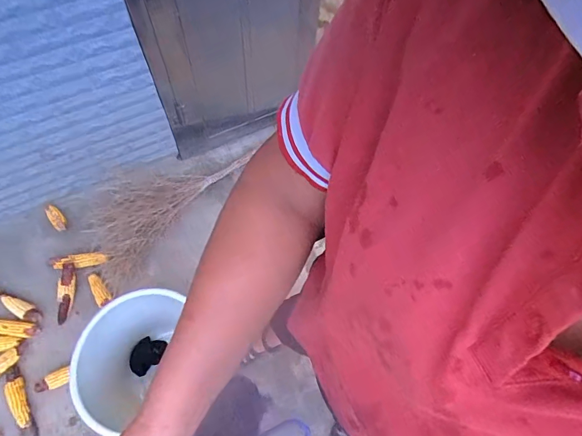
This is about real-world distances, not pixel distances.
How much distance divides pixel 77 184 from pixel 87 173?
0.186 feet

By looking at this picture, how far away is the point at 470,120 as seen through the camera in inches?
6.38

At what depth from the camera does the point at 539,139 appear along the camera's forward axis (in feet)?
0.46

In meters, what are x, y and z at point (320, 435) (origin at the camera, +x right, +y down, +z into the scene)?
(0.092, 0.673, 1.219)

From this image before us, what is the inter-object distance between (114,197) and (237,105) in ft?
2.05

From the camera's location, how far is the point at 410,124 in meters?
0.19

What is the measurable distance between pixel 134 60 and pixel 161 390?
976 mm

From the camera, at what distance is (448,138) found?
6.79 inches

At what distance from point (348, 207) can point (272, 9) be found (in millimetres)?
1211

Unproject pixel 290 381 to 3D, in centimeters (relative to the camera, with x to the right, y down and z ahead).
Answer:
(-0.1, 52.4, 126.2)

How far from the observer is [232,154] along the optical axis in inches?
61.31

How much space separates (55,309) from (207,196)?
0.61 metres

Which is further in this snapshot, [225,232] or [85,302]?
[85,302]

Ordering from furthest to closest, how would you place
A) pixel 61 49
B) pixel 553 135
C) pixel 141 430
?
pixel 61 49 > pixel 141 430 > pixel 553 135

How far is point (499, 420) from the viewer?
18.4 centimetres

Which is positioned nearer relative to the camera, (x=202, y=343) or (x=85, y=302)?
(x=202, y=343)

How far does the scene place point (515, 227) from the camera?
15.3cm

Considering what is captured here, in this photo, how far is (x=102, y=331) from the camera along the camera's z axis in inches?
41.77

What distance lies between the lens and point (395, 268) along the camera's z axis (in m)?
0.21

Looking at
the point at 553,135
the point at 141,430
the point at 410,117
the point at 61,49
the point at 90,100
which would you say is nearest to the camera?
the point at 553,135

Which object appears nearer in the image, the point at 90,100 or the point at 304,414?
the point at 90,100

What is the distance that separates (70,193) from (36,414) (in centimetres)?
68.6

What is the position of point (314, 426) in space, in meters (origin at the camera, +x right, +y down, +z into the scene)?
(0.074, 0.649, 1.229)
